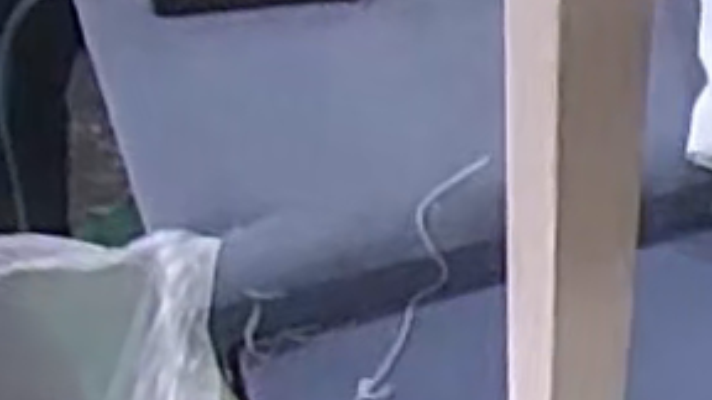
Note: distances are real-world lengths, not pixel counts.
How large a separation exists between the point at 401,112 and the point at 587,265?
59.7cm

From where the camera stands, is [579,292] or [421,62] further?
[421,62]

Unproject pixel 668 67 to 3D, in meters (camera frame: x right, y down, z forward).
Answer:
(0.241, -0.102, 1.207)

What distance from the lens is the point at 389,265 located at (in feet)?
3.635

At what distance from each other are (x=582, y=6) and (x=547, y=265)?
0.110 metres

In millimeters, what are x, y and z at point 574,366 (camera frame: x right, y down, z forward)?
(87, 67, 633)

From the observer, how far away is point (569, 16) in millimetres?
538

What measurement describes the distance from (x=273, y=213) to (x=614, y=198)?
56.5 cm

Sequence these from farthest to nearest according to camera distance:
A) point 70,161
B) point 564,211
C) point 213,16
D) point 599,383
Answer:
1. point 70,161
2. point 213,16
3. point 599,383
4. point 564,211

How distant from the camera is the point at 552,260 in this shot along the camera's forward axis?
0.595m

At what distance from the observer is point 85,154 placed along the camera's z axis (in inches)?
80.30

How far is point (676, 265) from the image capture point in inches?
45.47

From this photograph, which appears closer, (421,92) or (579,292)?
(579,292)

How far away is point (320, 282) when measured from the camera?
110.1 cm

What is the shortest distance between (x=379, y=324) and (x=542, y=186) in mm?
528

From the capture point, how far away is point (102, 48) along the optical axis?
1401 mm

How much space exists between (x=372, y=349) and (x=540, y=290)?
489mm

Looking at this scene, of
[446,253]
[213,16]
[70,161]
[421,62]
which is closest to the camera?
[446,253]

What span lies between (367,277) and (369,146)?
0.108 meters

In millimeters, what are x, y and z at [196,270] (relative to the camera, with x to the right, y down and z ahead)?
(-112, 49, 1116)

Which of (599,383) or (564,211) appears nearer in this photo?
(564,211)

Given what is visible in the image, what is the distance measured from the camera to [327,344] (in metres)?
1.095

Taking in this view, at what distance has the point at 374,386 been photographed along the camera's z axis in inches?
40.84
